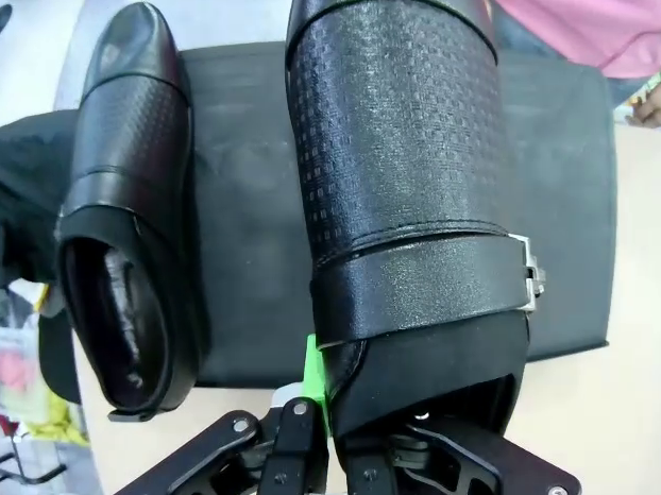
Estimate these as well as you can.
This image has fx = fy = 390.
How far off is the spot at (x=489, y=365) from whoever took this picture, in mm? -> From the lens, the spot at (x=489, y=365) is about 86 millimeters away.
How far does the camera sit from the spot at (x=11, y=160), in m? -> In camera coordinates, the spot at (x=11, y=160) has a depth of 0.509 meters.
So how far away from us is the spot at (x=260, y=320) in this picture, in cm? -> The distance between the lens and the spot at (x=260, y=320) is 26.9 centimeters.
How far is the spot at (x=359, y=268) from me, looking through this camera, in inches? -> The spot at (x=359, y=268) sits 3.6 inches from the camera.
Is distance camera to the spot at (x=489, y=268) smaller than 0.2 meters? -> Yes.
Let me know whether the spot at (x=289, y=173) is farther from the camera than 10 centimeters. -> Yes.
